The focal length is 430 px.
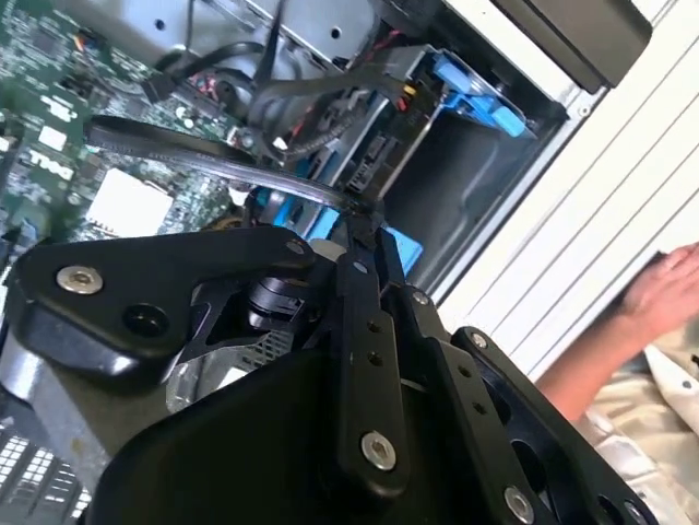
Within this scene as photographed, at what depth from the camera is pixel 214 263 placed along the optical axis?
9.0cm

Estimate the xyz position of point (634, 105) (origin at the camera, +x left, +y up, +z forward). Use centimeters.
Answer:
(-24.1, 13.1, 36.0)

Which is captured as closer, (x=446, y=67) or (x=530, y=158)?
(x=446, y=67)

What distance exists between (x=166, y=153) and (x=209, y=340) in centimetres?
7.2

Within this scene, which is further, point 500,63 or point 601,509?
point 500,63

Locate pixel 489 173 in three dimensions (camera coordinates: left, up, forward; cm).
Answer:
(-7.4, 4.6, 22.5)

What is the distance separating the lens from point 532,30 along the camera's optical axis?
0.540 ft

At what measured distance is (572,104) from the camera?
0.180 meters

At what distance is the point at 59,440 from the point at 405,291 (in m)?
0.090

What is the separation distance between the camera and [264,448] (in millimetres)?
64

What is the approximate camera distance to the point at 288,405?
7.4 cm

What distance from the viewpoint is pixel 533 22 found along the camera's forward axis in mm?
164

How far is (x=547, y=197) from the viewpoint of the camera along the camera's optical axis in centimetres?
38.5

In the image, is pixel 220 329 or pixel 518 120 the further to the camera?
pixel 518 120

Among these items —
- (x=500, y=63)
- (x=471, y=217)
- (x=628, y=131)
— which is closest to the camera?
(x=500, y=63)

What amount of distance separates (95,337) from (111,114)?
0.275 metres

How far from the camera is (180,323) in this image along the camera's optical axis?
7.2 centimetres

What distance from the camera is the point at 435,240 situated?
23.5cm

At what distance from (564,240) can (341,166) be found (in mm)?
294

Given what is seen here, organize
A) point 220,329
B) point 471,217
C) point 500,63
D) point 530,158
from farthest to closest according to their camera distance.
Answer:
point 471,217, point 530,158, point 500,63, point 220,329

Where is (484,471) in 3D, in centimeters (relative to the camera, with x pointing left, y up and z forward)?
(-2.1, -3.3, 6.7)

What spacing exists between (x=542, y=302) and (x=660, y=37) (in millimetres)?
244

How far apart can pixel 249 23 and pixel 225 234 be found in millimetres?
242
